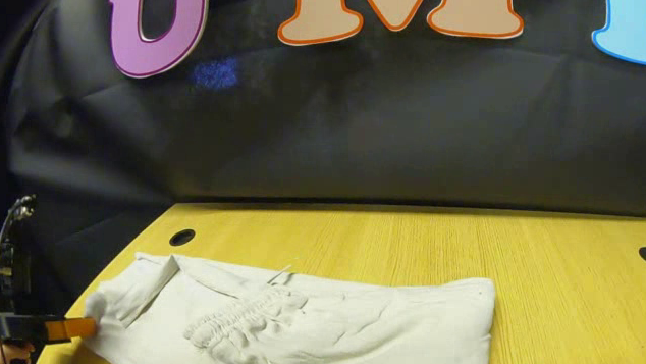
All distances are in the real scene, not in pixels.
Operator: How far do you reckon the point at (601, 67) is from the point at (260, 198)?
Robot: 27.7 inches
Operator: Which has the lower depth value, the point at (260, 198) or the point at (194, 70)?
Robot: The point at (194, 70)
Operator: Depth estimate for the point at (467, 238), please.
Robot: 19.3 inches
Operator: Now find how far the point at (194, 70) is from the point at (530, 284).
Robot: 27.1 inches
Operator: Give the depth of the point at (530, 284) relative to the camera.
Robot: 14.0 inches
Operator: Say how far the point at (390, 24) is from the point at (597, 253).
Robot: 21.0 inches
